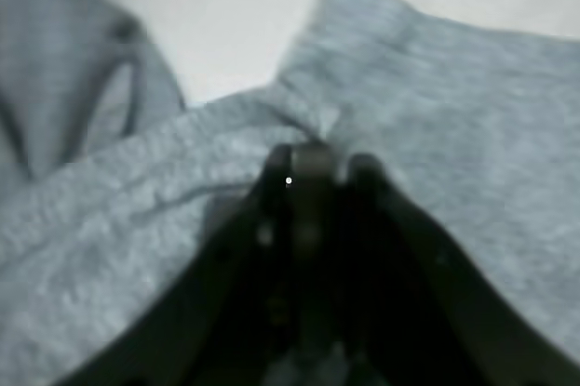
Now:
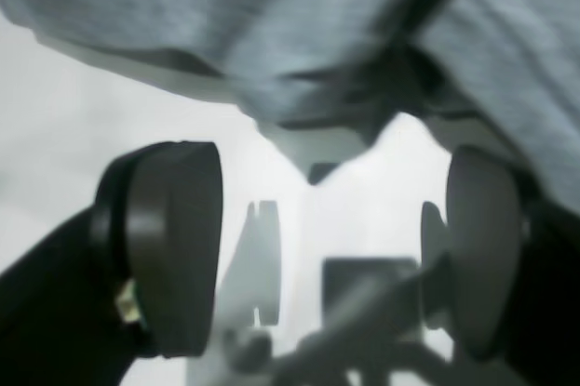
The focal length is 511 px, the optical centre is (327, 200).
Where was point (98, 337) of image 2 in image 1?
on the gripper
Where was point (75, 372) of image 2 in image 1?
on the gripper
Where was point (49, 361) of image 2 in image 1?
on the gripper
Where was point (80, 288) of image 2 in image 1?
on the gripper
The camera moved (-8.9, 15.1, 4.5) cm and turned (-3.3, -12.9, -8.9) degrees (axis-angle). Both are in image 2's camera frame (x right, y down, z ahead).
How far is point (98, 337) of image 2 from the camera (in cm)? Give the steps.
Same point in image 1: it moves with the camera, so can't triangulate
Estimated depth ≈ 8.0 cm
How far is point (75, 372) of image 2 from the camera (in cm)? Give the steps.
Same point in image 1: it moves with the camera, so can't triangulate
Estimated depth ≈ 7.4 cm
